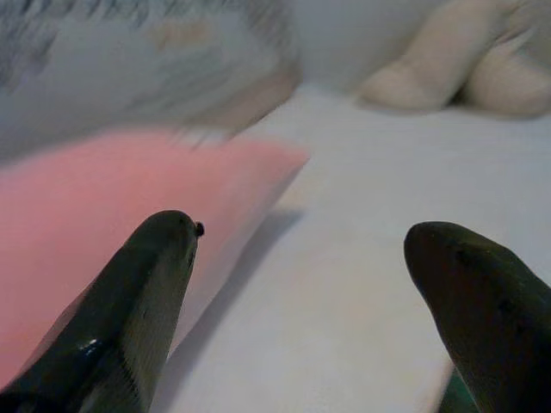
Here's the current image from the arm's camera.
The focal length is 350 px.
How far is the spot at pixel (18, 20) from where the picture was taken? About 39.1 cm.
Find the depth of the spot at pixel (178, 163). About 31.6 cm.
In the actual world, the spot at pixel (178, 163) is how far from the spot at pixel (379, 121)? About 69.2 cm.
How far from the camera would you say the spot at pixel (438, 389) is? About 26.2 cm.
